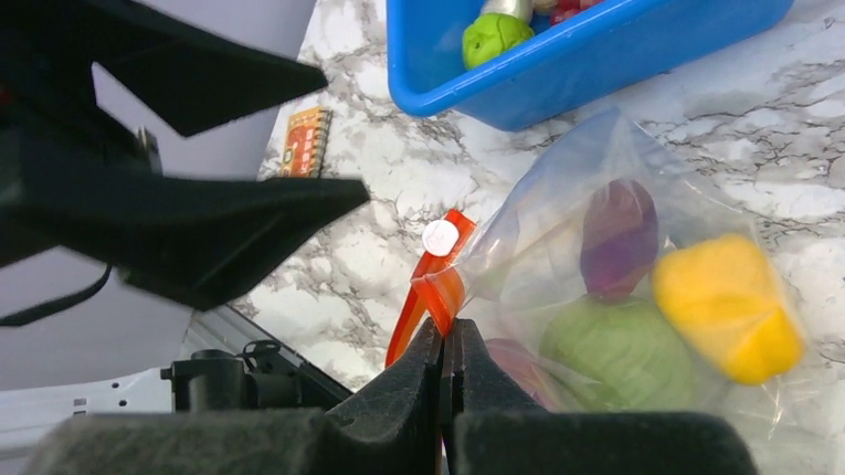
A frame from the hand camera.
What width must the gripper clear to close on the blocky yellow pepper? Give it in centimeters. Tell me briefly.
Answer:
Somewhere near 6.2 centimetres.
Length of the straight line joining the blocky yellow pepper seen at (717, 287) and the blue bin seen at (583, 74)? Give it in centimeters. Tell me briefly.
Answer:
Just about 18.8 centimetres.
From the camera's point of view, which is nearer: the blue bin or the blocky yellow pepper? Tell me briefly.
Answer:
The blocky yellow pepper is closest.
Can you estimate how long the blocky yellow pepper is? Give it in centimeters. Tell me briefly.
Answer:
Around 8.9 centimetres long.
